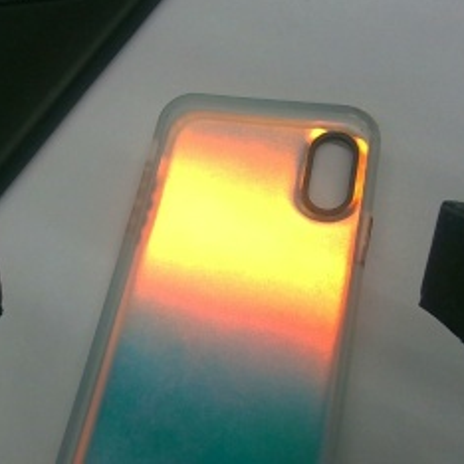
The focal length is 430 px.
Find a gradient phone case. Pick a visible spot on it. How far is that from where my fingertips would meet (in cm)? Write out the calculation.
Where the fingertips would meet: pixel (213, 250), depth ~ 11.2 cm
Gradient phone case: pixel (236, 294), depth ~ 13.6 cm
Ahead = object depth - fingertip depth = 13.6 - 11.2 = 2.4 cm
Right of the fingertips ~ 0.9 cm
Down from the fingertips ~ 1.5 cm
Total distance = sqrt(ahead**2 + right**2 + down**2) = sqrt(2.4**2 + 0.9**2 + 1.5**2) = 3.0 cm
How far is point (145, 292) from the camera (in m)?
0.142
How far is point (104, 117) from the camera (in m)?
0.169
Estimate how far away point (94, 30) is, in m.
0.172
